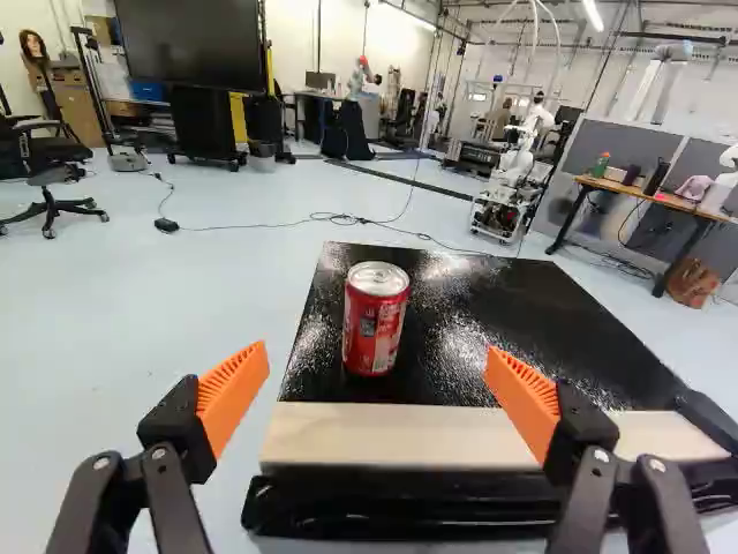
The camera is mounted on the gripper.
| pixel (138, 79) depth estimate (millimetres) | 2965 |
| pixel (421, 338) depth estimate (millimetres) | 349 |
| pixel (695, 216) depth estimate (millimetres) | 2211 |
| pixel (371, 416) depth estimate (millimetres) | 259 |
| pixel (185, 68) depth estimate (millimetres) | 2890 |
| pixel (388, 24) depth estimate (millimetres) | 6137 |
